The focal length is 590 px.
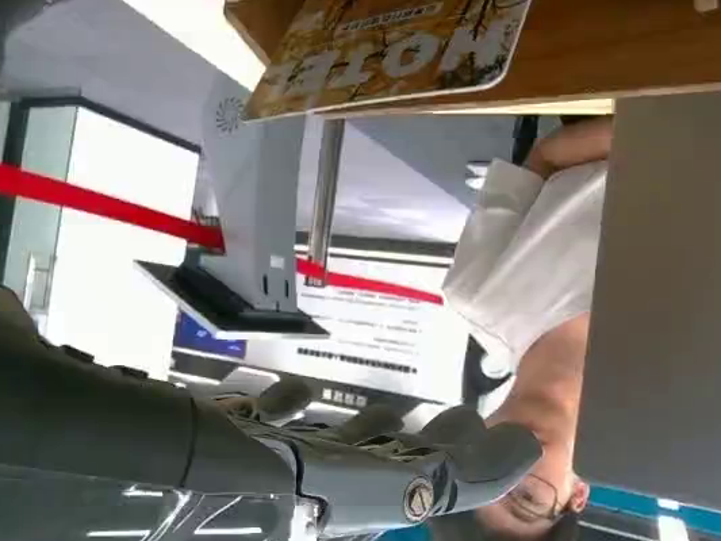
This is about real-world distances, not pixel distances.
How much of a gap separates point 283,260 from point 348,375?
5.346 metres

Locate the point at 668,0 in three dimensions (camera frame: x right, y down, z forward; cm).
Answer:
(6.2, -5.4, 11.5)

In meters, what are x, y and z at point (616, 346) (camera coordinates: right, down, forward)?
(0.112, 0.033, 0.251)

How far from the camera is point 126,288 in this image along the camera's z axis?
11.231ft

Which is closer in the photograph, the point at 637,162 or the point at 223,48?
the point at 637,162

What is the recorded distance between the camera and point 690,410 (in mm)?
236

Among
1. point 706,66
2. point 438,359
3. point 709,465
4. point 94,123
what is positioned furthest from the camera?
point 438,359

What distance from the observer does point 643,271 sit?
0.846 feet

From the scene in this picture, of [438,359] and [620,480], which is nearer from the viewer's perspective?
[620,480]

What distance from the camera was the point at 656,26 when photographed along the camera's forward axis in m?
0.116

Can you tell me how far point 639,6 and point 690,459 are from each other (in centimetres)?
18.8

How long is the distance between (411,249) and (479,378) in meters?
4.503

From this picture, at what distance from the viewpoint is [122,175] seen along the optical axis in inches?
120.05

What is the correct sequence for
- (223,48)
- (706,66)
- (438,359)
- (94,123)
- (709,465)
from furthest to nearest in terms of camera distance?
(438,359) → (94,123) → (223,48) → (709,465) → (706,66)

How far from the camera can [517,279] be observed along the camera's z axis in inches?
32.36

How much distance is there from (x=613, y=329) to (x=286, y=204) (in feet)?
4.228

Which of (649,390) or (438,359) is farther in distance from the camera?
(438,359)

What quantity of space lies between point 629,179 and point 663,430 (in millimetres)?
115

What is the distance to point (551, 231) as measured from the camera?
2.622 ft

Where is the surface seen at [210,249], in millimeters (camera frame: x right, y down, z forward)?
(-373, -52, 1471)

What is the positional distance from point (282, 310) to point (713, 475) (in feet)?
4.280

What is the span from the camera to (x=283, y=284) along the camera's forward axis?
149.8 cm

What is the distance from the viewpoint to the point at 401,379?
6.484 metres
